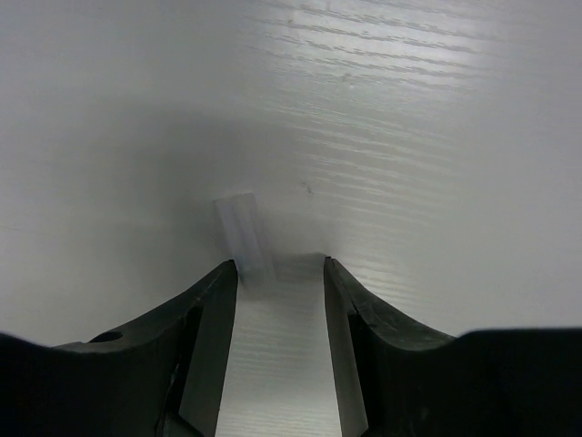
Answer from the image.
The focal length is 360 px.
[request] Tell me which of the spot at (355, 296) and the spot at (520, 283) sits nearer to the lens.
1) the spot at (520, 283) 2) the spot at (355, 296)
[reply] 2)
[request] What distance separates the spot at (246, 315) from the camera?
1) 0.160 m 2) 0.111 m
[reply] 1)
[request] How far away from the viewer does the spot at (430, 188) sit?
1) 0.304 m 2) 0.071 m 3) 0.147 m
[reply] 3)
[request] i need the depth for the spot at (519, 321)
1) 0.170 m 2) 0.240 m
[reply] 1)
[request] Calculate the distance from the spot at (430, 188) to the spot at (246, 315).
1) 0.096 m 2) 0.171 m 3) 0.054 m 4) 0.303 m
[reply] 1)
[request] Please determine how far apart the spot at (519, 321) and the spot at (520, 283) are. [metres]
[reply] 0.021 m
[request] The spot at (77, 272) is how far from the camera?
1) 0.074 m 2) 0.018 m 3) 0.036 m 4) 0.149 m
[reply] 4)
